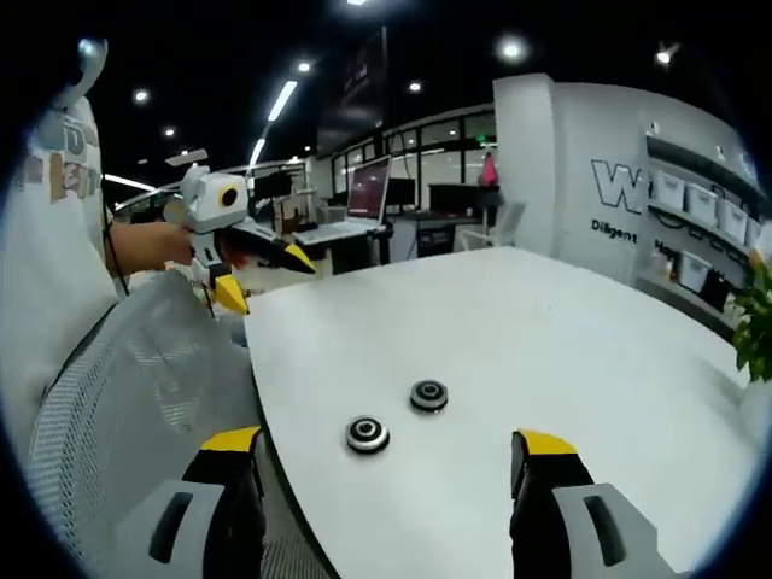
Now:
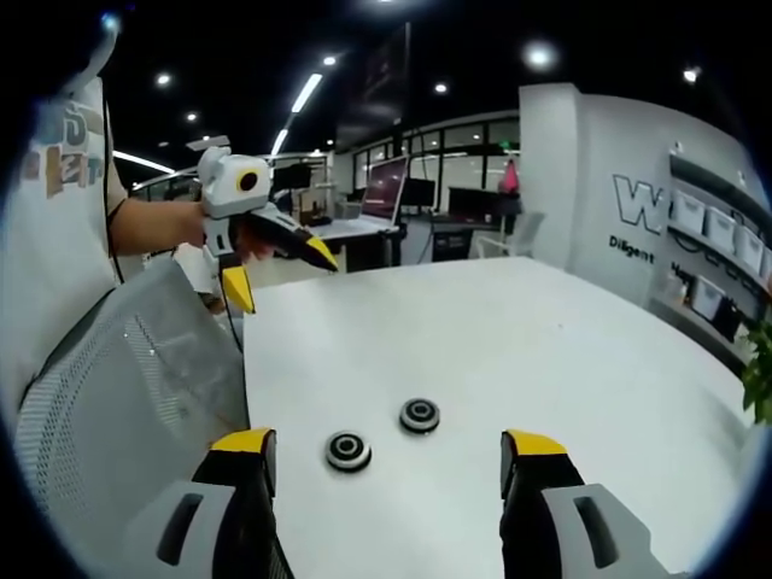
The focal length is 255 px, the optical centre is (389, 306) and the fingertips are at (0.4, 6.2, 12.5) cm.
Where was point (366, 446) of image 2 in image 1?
[384, 428]
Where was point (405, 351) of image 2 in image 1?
[406, 340]
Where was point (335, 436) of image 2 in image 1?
[354, 420]
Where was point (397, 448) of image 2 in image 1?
[410, 428]
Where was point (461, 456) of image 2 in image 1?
[471, 431]
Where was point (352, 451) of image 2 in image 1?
[371, 433]
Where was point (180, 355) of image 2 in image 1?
[187, 360]
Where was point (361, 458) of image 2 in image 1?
[380, 440]
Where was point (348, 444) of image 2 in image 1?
[366, 427]
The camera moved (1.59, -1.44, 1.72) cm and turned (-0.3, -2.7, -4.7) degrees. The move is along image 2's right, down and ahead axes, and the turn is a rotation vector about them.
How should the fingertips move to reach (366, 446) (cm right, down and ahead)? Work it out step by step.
Same point in image 1: (384, 428)
Lens distortion: too large to triangulate
Depth ≈ 21.0 cm
Right of the camera ≈ -2.1 cm
Down from the camera ≈ 13.0 cm
From the fingertips = (right, down, depth) − fingertips = (-2.1, 13.0, 21.0) − (0.4, 6.2, 12.5) = (-2.5, 6.8, 8.5) cm
If I closed now, would that point be between the fingertips? no
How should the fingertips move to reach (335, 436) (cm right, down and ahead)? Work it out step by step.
Same point in image 1: (354, 420)
Lens distortion: too large to triangulate
Depth ≈ 21.8 cm
Right of the camera ≈ -5.1 cm
Down from the camera ≈ 12.4 cm
From the fingertips = (right, down, depth) − fingertips = (-5.1, 12.4, 21.8) − (0.4, 6.2, 12.5) = (-5.5, 6.2, 9.3) cm
If I closed now, would that point be between the fingertips? no
